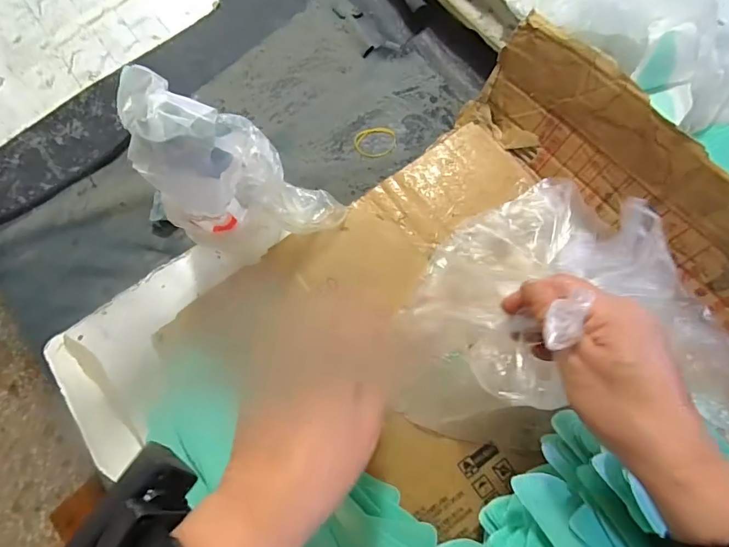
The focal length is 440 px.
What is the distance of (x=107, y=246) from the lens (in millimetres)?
463

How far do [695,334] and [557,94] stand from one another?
242mm

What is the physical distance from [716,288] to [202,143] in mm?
439

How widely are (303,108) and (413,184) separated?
0.165 meters

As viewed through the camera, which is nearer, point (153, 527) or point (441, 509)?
point (153, 527)

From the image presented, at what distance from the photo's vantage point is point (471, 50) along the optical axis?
519mm

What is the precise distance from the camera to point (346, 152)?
48.7 centimetres

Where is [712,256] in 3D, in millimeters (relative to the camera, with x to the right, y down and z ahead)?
(304, -15, 381)

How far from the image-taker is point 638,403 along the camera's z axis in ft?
0.732

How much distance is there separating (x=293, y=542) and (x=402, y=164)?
37.5 centimetres

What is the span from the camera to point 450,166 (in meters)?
0.465

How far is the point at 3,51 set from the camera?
53.8cm

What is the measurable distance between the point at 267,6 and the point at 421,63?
0.209 meters

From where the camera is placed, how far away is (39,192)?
48.6cm

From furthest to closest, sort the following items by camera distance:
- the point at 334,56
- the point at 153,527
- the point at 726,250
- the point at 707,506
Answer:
the point at 334,56
the point at 726,250
the point at 153,527
the point at 707,506

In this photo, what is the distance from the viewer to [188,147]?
0.865 ft

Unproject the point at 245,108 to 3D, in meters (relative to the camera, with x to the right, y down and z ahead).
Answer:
(-0.139, -0.193, 0.510)

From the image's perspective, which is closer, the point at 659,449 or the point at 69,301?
the point at 659,449

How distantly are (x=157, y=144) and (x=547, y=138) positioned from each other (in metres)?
0.363

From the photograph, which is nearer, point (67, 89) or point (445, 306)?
point (445, 306)

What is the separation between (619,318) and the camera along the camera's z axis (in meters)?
0.245

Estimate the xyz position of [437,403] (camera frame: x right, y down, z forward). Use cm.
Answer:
(6.7, 11.9, 39.7)

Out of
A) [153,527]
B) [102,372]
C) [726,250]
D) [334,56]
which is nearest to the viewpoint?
[153,527]
